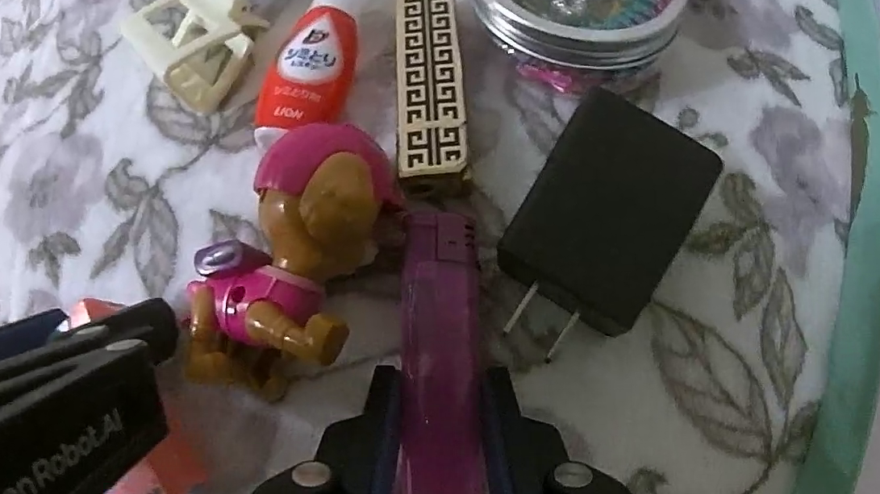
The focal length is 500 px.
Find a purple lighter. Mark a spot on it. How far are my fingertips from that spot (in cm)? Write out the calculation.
Where the fingertips would meet: pixel (439, 387), depth ≈ 12.9 cm
Purple lighter: pixel (441, 456), depth ≈ 11.4 cm
Ahead = object depth − fingertip depth = 11.4 − 12.9 = -1.5 cm
Right of the fingertips ≈ 0.1 cm
Down from the fingertips ≈ 1.3 cm
Straight-line distance = √(ahead² + right² + down²) = √((-1.5)² + 0.1² + 1.3²) = 2.0 cm
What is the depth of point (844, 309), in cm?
11.6
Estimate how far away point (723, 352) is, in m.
0.123
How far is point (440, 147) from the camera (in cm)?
13.6
